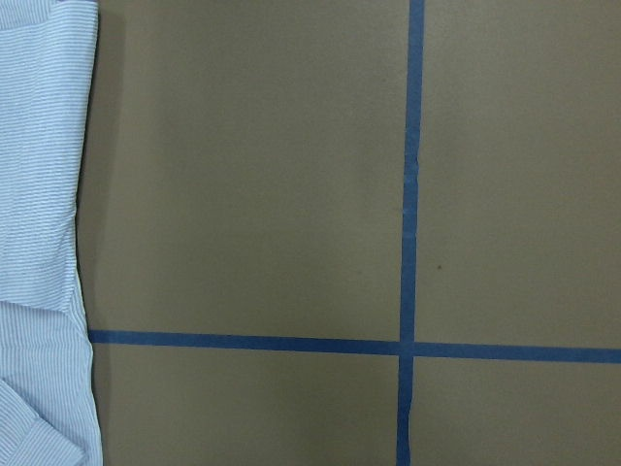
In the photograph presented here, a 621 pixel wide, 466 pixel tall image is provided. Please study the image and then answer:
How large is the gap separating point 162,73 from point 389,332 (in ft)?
0.797

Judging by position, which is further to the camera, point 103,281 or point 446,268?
point 103,281

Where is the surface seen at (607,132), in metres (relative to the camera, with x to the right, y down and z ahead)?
(0.195, -0.065, 0.294)

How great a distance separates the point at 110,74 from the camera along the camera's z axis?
1.060ft

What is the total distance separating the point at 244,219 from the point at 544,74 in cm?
22.5

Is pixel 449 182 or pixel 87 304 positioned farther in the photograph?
pixel 87 304

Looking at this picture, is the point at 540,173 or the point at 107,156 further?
the point at 107,156

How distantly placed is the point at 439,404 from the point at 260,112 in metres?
0.237

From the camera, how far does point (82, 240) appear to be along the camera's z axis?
0.328 meters

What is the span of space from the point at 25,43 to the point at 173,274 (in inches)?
7.87

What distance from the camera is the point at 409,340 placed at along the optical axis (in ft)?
1.013

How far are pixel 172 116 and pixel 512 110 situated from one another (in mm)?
234

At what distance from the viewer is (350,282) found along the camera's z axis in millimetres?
311

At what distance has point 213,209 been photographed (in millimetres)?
319

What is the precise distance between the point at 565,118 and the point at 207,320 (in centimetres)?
28.0

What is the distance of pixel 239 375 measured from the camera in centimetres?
32.0

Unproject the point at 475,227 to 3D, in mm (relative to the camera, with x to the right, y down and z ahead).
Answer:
(111, -3, 303)

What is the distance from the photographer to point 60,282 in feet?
1.044

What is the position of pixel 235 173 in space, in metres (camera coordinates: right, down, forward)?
(-0.054, -0.041, 0.317)

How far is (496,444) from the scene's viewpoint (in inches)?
12.02

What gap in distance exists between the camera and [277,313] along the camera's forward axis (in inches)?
12.46
